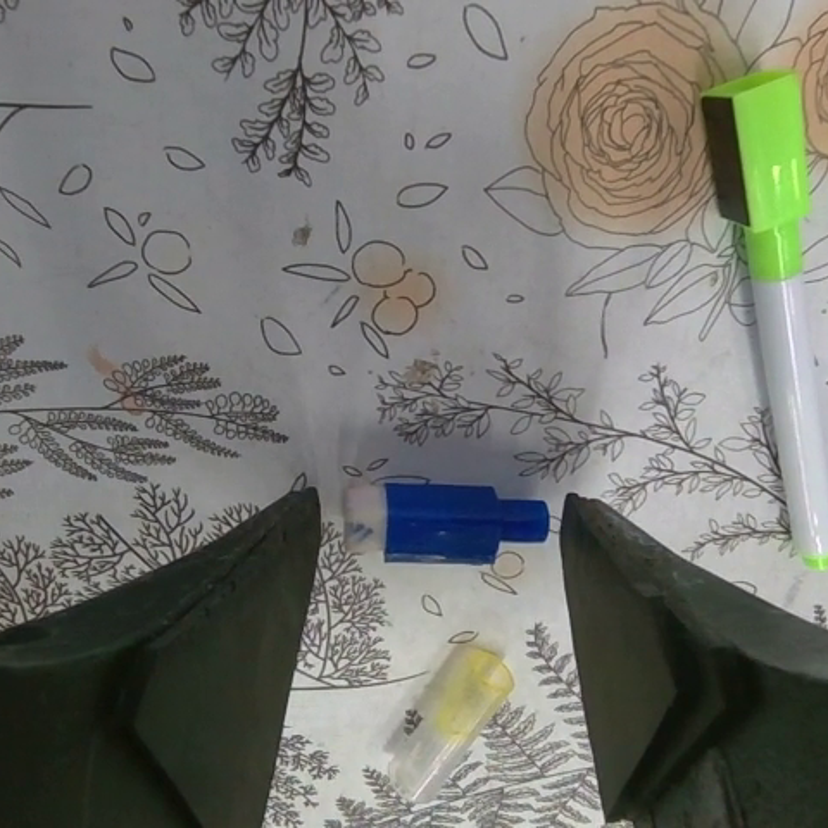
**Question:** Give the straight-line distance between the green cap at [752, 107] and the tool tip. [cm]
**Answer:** 9.2 centimeters.

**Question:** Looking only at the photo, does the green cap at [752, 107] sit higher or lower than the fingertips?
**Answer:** Higher.

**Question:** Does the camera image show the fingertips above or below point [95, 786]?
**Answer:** Above.

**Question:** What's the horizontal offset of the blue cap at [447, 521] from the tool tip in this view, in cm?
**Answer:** 0.3 centimeters right.

